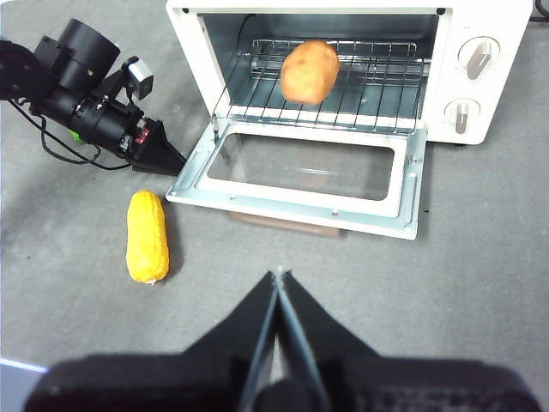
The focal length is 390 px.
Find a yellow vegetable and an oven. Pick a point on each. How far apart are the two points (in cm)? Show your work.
Yellow vegetable: at (147, 257), depth ≈ 43.3 cm
Oven: at (338, 162), depth ≈ 52.5 cm
Difference in the image plane ≈ 25.5 cm
Depth difference = 52.5 - 43.3 = 9.2 cm
Distance = sqrt(difference in the image plane^2 + depth difference^2) = sqrt(25.5^2 + 9.2^2) = 27.1 cm
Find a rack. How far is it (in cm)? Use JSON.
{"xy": [374, 98], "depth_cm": 54.1}
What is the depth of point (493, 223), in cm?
44.1
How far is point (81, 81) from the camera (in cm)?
43.1
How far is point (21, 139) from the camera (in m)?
0.642
